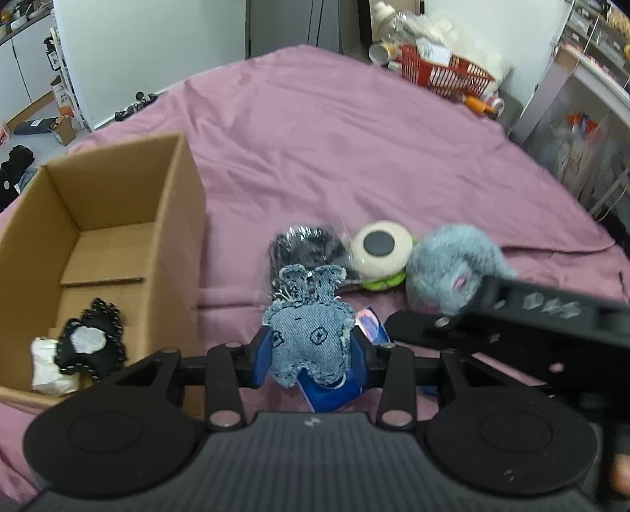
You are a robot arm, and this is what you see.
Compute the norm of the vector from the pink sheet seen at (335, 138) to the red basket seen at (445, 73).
32.3 centimetres
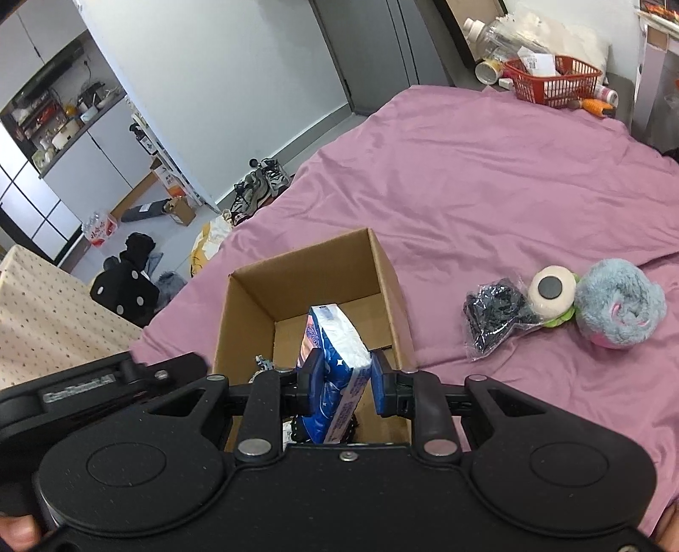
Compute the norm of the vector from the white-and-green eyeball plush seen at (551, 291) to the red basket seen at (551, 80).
43.8 centimetres
